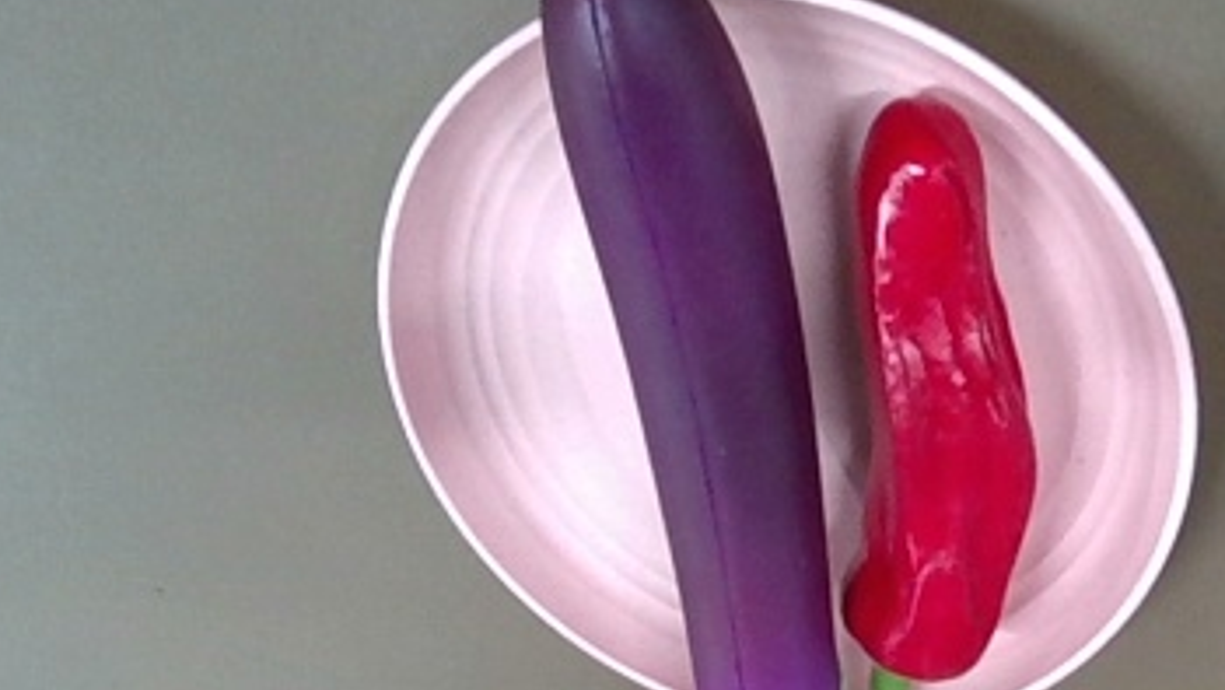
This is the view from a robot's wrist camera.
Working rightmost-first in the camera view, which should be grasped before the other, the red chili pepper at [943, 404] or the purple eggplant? the red chili pepper
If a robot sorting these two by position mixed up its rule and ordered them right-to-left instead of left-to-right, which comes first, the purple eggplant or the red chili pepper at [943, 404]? the red chili pepper
